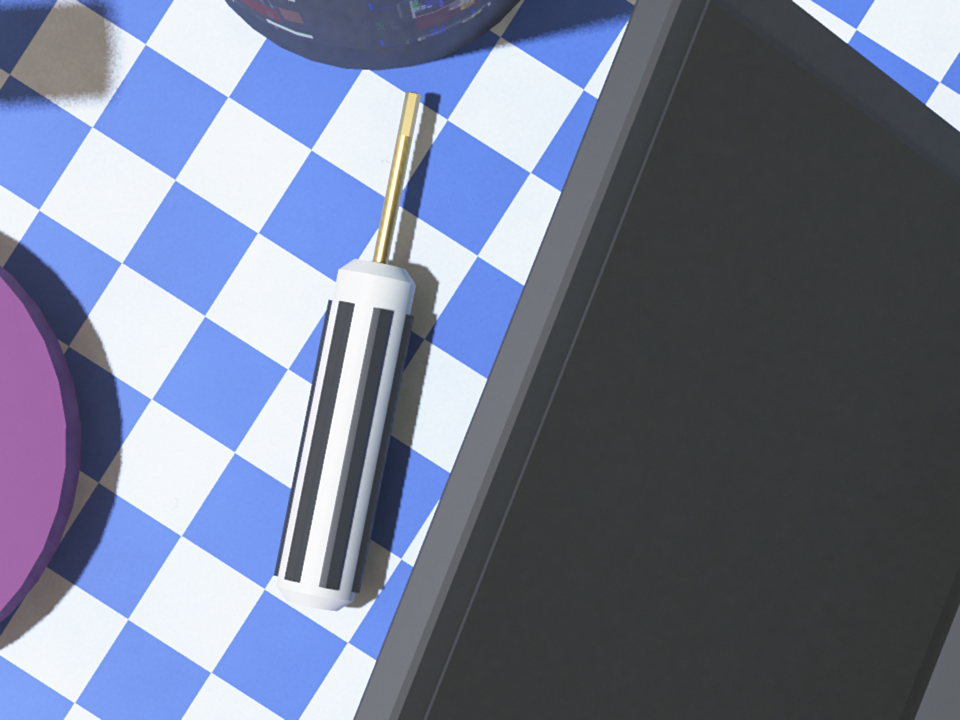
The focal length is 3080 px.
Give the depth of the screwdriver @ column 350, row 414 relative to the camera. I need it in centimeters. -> 68.4
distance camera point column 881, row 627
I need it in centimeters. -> 65.5
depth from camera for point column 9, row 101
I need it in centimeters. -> 70.5
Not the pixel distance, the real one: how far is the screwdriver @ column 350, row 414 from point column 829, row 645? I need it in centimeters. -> 12.1
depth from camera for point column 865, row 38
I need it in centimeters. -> 70.4
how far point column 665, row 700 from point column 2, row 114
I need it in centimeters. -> 22.5
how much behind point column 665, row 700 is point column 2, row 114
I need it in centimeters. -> 12.3
